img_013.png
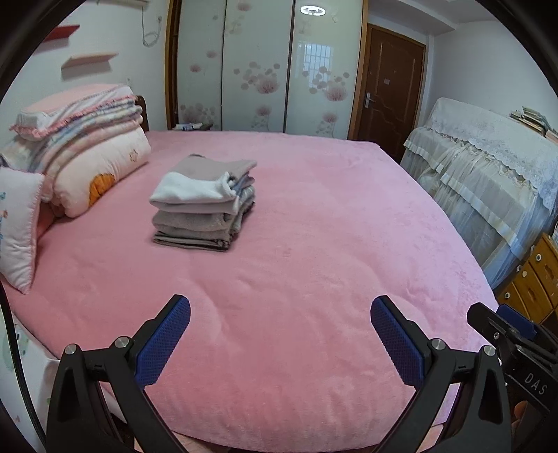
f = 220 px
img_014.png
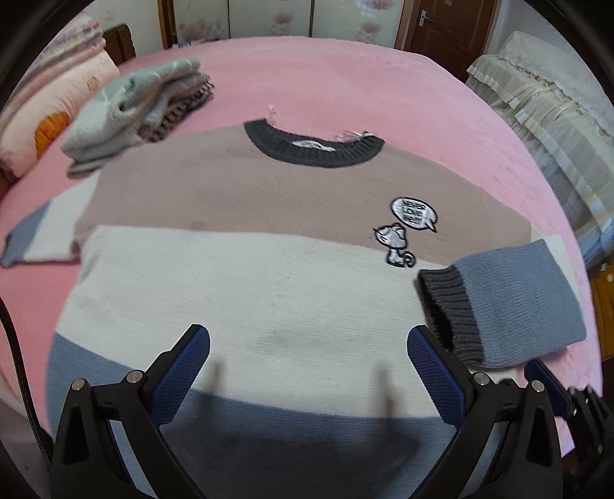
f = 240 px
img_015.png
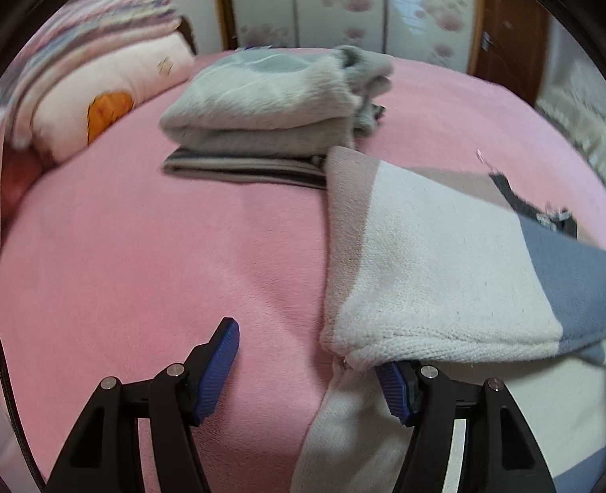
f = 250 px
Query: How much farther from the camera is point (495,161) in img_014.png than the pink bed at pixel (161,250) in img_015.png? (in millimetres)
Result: 116 millimeters
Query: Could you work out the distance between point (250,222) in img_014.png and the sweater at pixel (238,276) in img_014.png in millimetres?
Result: about 53 millimeters
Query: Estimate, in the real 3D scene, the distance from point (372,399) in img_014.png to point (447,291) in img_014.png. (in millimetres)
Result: about 104 millimeters
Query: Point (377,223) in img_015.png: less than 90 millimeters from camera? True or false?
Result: false
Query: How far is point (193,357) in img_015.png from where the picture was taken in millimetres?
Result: about 82 millimeters
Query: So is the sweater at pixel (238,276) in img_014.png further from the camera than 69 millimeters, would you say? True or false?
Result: true
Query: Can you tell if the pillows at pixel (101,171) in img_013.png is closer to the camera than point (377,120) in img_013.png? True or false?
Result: true
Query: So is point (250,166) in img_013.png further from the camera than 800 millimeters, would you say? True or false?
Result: false
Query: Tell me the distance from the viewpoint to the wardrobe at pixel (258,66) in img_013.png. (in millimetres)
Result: about 1697 millimeters
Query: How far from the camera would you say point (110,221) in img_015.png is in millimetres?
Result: about 208 millimeters
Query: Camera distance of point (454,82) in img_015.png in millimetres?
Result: about 634 millimeters
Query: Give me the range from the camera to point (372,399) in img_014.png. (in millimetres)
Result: about 132 millimeters
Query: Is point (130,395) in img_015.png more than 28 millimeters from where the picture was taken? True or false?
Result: true
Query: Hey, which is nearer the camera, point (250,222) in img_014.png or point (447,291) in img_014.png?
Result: point (447,291) in img_014.png
